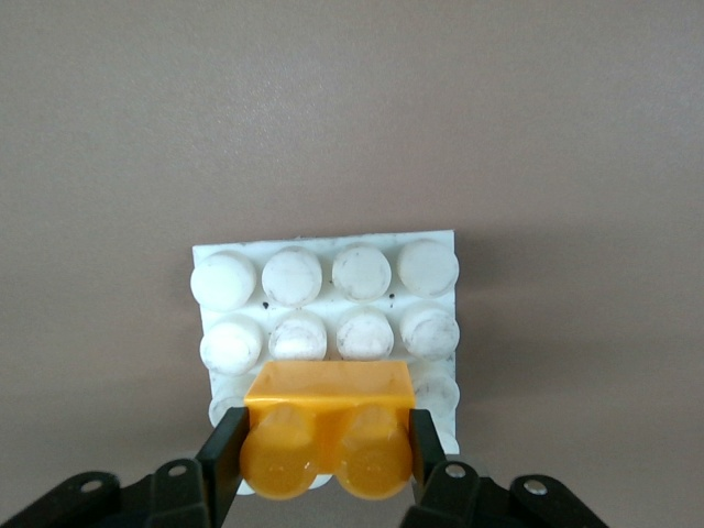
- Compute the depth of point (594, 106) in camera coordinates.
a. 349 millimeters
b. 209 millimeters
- b
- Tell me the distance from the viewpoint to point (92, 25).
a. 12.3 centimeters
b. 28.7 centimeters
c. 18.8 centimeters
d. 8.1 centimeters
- c
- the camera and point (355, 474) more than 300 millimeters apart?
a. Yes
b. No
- b
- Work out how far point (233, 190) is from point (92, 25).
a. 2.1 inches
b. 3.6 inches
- b
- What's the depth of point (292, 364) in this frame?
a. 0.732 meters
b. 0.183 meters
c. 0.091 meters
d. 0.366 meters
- b
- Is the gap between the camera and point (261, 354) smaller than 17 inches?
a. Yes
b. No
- a
